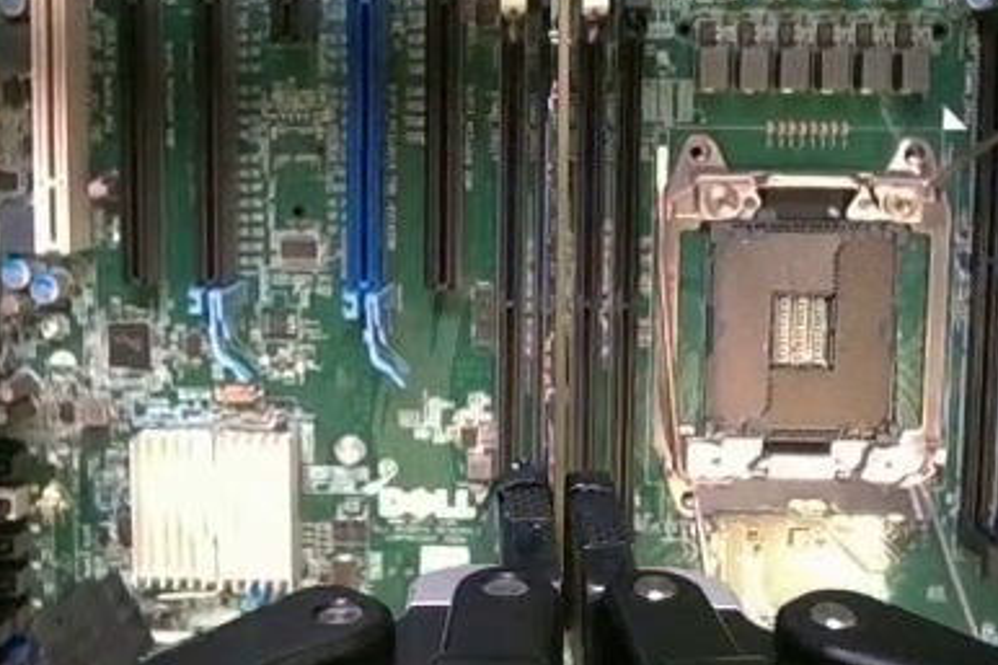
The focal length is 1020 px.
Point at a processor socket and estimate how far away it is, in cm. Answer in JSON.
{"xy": [797, 324], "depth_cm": 27.0}
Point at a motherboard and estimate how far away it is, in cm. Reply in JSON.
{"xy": [262, 195], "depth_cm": 27.6}
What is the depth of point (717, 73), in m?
0.262
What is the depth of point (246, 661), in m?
0.092
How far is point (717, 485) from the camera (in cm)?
26.8
